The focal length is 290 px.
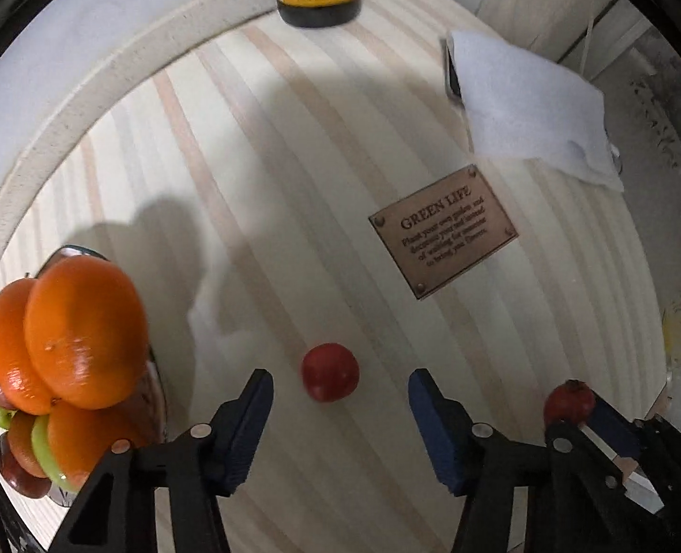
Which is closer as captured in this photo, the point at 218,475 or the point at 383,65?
the point at 218,475

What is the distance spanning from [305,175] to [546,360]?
0.166 meters

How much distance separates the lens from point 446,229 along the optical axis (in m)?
0.135

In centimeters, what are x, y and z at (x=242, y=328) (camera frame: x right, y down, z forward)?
(-4.7, 2.4, 13.1)

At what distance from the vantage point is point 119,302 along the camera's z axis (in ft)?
0.268

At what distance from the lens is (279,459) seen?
12.5 cm

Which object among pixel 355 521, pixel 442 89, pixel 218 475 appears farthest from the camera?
pixel 442 89

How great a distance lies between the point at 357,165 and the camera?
13.9 cm

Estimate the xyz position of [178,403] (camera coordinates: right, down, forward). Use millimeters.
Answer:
(-88, 67, 127)

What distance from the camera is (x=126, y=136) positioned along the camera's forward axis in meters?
0.144

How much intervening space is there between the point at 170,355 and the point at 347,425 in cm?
9.9

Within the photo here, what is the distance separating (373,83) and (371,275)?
0.382 ft

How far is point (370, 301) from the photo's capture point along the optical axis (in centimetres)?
13.2

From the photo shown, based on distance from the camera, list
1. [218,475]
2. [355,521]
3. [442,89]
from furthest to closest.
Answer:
[442,89]
[355,521]
[218,475]

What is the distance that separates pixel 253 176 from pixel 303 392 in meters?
0.111

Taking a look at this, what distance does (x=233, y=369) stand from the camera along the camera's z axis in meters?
0.129

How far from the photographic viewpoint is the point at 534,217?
0.136 m

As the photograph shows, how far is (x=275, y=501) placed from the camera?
12.2 centimetres

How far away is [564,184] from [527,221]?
50mm

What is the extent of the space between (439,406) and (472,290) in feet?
0.230

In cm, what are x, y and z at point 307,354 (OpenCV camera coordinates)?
(-1.4, 3.4, 12.1)

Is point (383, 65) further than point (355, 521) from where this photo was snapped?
Yes

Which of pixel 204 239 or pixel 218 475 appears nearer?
pixel 218 475
